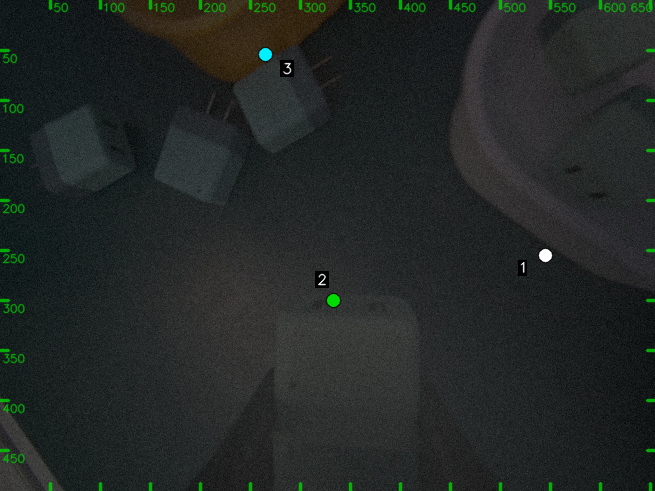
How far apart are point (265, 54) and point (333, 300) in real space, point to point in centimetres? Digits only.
15.0
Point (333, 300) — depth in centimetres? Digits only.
8.6
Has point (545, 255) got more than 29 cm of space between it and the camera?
no
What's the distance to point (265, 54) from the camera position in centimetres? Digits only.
16.2
